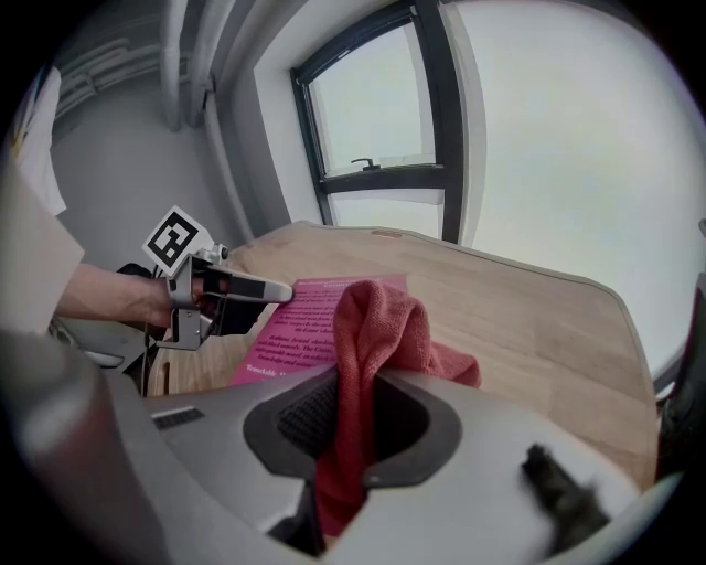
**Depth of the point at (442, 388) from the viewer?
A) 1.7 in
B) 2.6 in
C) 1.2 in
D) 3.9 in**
B

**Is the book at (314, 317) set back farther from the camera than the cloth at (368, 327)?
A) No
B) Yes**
B

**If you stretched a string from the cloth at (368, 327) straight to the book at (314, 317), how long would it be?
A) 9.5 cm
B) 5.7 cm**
A

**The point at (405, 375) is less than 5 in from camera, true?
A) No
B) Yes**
B

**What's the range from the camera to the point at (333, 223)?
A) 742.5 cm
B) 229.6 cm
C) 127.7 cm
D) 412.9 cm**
C

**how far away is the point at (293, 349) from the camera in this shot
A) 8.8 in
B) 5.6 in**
B

